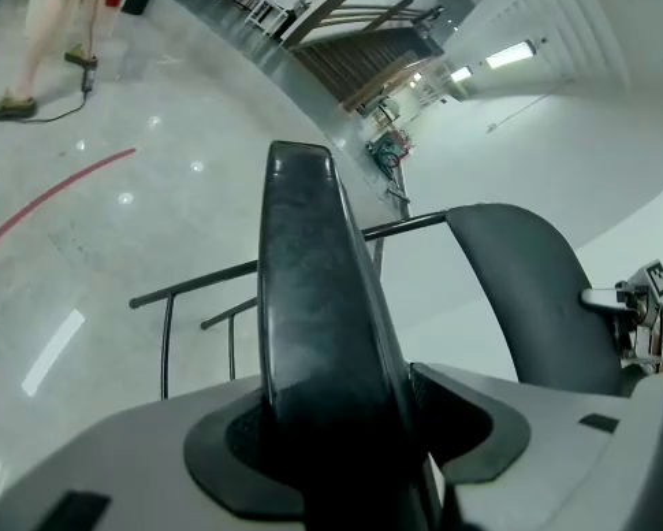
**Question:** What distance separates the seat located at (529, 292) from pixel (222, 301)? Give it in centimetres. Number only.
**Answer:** 83.8

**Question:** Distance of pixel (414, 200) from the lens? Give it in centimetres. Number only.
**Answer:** 187.3

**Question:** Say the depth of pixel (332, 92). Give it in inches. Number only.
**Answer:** 102.8

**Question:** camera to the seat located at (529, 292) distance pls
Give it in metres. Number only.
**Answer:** 0.228

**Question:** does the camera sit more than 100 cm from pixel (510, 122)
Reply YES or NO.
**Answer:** YES

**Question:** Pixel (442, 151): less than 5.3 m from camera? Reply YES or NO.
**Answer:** YES

